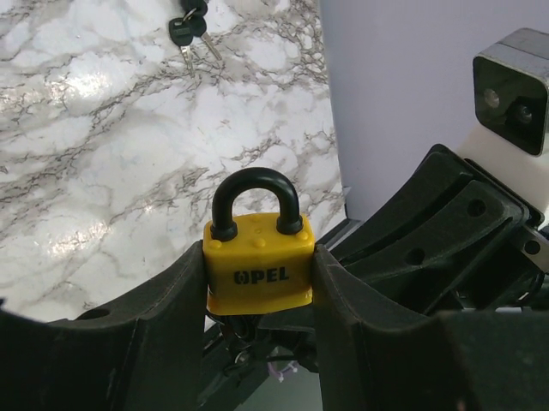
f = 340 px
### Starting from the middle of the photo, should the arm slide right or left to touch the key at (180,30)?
Left

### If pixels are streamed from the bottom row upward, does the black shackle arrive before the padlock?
No

